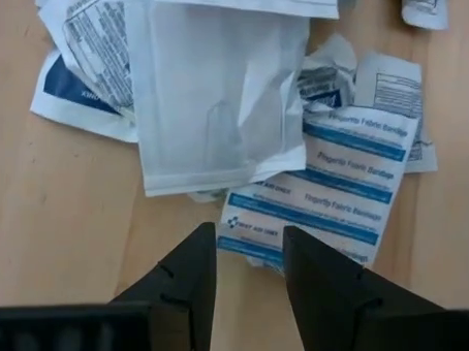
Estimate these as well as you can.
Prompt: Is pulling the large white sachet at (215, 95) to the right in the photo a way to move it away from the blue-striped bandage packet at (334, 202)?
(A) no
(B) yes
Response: A

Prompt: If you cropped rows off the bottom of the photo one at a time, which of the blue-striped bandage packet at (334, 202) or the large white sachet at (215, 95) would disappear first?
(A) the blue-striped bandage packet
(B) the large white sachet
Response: A

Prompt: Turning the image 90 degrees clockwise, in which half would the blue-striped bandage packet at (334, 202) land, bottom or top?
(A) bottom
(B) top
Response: A

